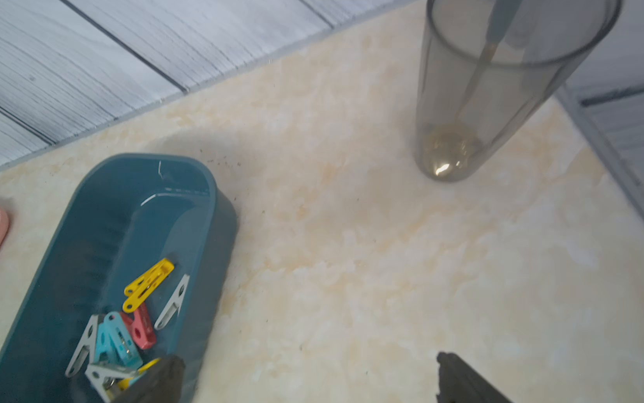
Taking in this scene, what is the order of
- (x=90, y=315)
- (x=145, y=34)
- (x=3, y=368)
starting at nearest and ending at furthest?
(x=3, y=368) < (x=90, y=315) < (x=145, y=34)

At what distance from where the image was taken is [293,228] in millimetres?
268

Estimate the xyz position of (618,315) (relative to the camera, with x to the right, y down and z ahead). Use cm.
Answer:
(21.6, 7.7, 19.7)

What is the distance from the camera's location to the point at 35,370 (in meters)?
0.232

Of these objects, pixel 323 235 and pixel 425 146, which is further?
pixel 323 235

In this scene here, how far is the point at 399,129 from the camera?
281 mm

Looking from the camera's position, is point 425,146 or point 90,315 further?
point 90,315

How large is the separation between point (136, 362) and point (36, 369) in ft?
0.286

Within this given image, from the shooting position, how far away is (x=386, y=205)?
25.7 cm

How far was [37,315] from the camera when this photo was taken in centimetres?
23.3

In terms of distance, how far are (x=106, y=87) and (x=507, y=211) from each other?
49.7cm

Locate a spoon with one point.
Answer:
(504, 13)

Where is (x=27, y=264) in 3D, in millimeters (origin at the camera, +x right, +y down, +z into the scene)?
(-386, 77, 326)

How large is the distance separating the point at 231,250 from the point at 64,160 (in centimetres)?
32.7

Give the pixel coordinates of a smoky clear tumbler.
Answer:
[509,94]

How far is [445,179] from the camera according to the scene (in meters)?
0.246

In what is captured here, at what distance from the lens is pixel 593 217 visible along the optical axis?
0.726 ft

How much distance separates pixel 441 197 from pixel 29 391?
1.366ft

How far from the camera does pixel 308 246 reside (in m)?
0.259
